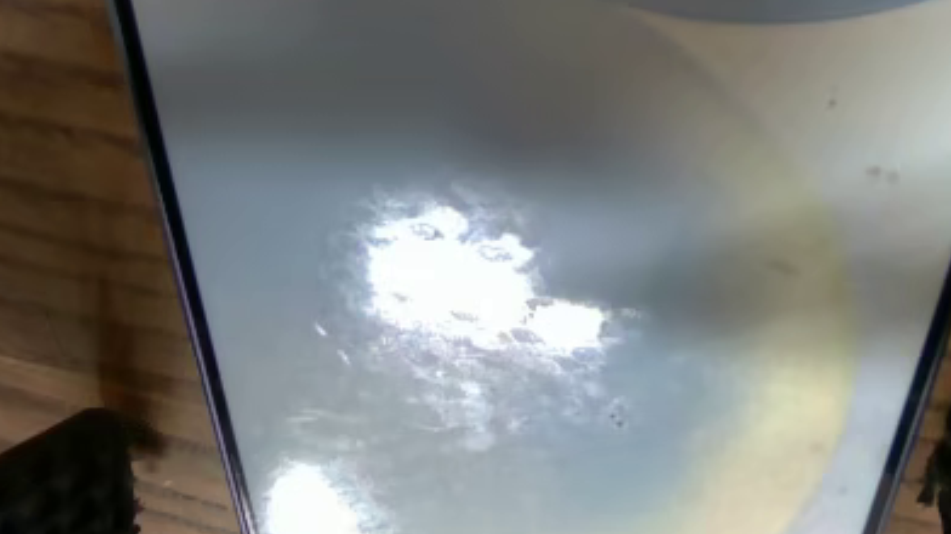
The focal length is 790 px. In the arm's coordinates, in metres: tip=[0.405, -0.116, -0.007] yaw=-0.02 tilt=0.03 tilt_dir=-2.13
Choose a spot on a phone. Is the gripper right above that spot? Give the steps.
Phone: pixel (585, 3)
Going straight down, the gripper lands at: (506, 452)
Offset right in the picture ≈ 0.007 m
Offset up in the picture ≈ 0.056 m
Picture right, in the arm's axes = (cos(yaw), sin(yaw)) = (cos(-0.02), sin(-0.02)) = (1.000, -0.020)
Picture up, in the arm's axes = (-sin(yaw), cos(yaw)) = (0.020, 1.000)
Move = offset right * picture right + offset up * picture up = 0.007 * (1.000, -0.020) + 0.056 * (0.020, 1.000) = (0.008, 0.056) m
New position = tip + move = (0.405, -0.116) + (0.008, 0.056) = (0.413, -0.060) m
Length of the move = sqrt(0.008^2 + 0.056^2) = 0.057 m
Lined up (within 0.02 m)? 0.057 >= 0.02, so no
